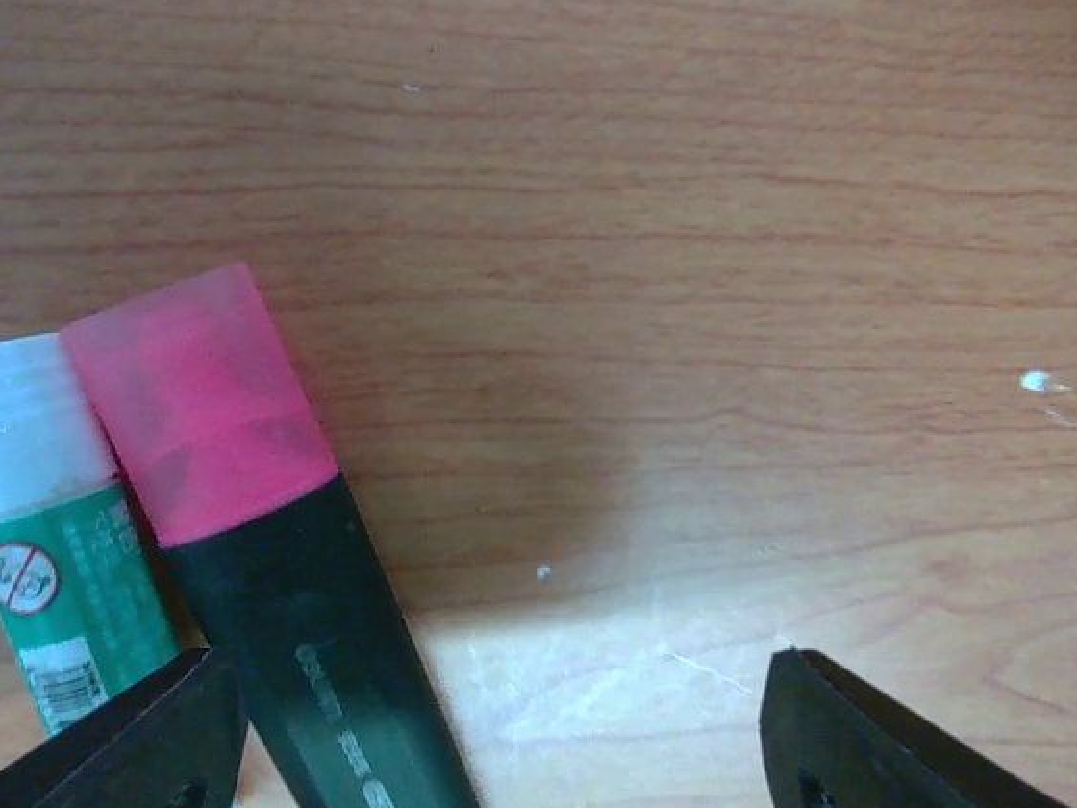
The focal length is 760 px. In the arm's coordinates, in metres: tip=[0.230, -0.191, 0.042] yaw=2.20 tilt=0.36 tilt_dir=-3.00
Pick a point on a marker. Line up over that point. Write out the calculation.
Marker: pixel (266, 537)
Going straight down, the gripper lands at: (473, 611)
Offset right in the image ~ -0.031 m
Offset up in the image ~ 0.019 m
Image right, in the arm's axes = (cos(yaw), sin(yaw)) = (cos(2.20), sin(2.20)) = (-0.589, 0.808)
Image up, in the arm's axes = (-sin(yaw), cos(yaw)) = (-0.808, -0.589)
Move = offset right * image right + offset up * image up = -0.031 * (-0.589, 0.808) + 0.019 * (-0.808, -0.589) = (0.003, -0.036) m
New position = tip + move = (0.230, -0.191) + (0.003, -0.036) = (0.233, -0.227) m
Length of the move = sqrt(0.003**2 + (-0.036)**2) = 0.036 m
Lined up to begin with (within 0.02 m)? 0.036 >= 0.02, so no
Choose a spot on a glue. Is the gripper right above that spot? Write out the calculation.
Glue: pixel (35, 508)
Going straight down, the gripper lands at: (473, 611)
Offset right in the image ~ -0.058 m
Offset up in the image ~ 0.024 m
Image right, in the arm's axes = (cos(yaw), sin(yaw)) = (cos(2.20), sin(2.20)) = (-0.589, 0.808)
Image up, in the arm's axes = (-sin(yaw), cos(yaw)) = (-0.808, -0.589)
Move = offset right * image right + offset up * image up = -0.058 * (-0.589, 0.808) + 0.024 * (-0.808, -0.589) = (0.015, -0.061) m
New position = tip + move = (0.230, -0.191) + (0.015, -0.061) = (0.245, -0.252) m
Length of the move = sqrt(0.015**2 + (-0.061)**2) = 0.063 m
Lined up (within 0.02 m)? 0.063 >= 0.02, so no
